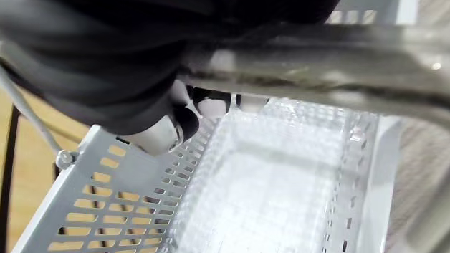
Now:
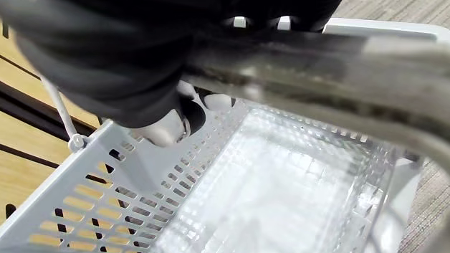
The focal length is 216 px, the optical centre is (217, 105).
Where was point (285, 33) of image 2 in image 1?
on the gripper
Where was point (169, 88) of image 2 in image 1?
on the gripper
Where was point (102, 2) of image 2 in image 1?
on the gripper
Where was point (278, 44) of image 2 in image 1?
on the gripper
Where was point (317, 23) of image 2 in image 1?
on the gripper
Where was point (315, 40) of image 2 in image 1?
on the gripper
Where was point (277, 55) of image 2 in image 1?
on the gripper
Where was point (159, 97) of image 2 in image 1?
on the gripper
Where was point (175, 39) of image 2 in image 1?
on the gripper
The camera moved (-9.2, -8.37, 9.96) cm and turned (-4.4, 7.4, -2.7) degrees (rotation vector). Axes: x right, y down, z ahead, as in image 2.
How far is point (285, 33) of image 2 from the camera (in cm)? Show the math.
In image 1: it moves with the camera, so can't triangulate
Estimated depth ≈ 6.6 cm
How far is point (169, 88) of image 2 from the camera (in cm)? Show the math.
In image 1: it moves with the camera, so can't triangulate
Estimated depth ≈ 8.0 cm
